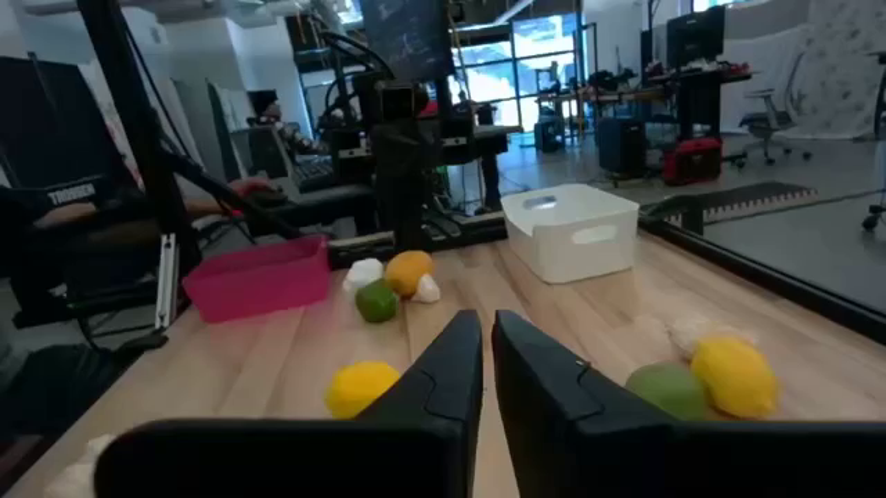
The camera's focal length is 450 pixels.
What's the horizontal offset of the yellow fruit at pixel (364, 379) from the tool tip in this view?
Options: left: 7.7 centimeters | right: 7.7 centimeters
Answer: left: 7.7 centimeters
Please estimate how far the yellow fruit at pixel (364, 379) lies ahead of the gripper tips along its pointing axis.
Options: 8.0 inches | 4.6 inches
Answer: 8.0 inches
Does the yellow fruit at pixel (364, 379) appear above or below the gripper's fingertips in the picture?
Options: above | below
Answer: below
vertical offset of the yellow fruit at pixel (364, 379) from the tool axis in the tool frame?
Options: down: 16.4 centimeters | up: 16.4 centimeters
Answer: down: 16.4 centimeters
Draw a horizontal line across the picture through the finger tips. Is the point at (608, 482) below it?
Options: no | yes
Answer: yes
